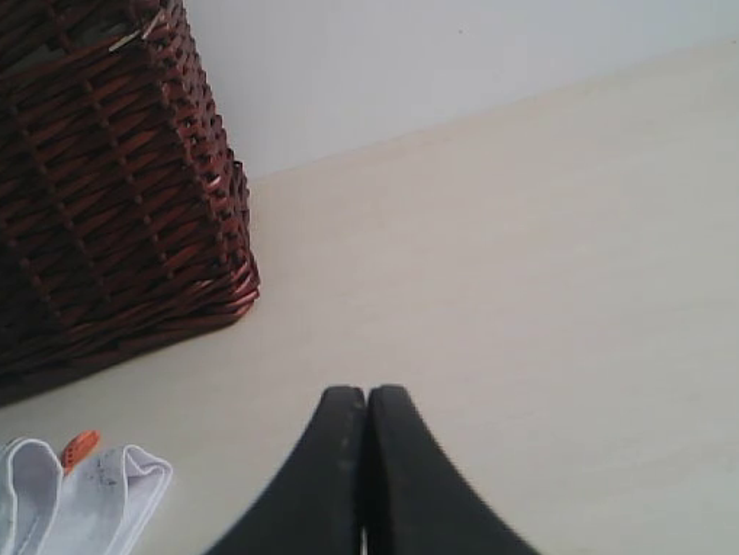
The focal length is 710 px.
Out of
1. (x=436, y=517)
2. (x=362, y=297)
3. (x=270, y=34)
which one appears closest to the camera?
(x=436, y=517)

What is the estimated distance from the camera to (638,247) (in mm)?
438

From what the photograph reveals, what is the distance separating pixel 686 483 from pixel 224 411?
0.812ft

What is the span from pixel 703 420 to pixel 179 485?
0.860 feet

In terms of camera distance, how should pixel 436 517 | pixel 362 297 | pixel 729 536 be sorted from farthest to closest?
pixel 362 297 > pixel 729 536 > pixel 436 517

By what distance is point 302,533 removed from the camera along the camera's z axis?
0.249 feet

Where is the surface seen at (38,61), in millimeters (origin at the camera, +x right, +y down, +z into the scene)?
(-180, -117, 384)

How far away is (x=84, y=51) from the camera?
0.39 m

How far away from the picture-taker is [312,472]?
0.09 meters

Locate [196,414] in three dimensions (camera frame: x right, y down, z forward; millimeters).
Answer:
(-103, 81, 431)

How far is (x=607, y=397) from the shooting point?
0.35 metres

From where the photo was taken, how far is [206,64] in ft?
2.02

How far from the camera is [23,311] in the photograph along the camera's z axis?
462 millimetres

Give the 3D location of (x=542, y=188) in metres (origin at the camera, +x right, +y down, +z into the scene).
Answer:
(0.126, -0.065, 0.523)

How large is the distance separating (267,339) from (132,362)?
0.10 meters

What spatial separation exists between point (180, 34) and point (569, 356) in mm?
311

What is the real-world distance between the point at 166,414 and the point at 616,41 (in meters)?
0.49

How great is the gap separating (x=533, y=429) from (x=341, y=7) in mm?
401

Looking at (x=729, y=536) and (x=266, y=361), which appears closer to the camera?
(x=729, y=536)

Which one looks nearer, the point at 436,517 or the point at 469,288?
the point at 436,517

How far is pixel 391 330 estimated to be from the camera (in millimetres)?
442

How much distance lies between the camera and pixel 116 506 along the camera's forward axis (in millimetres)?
387
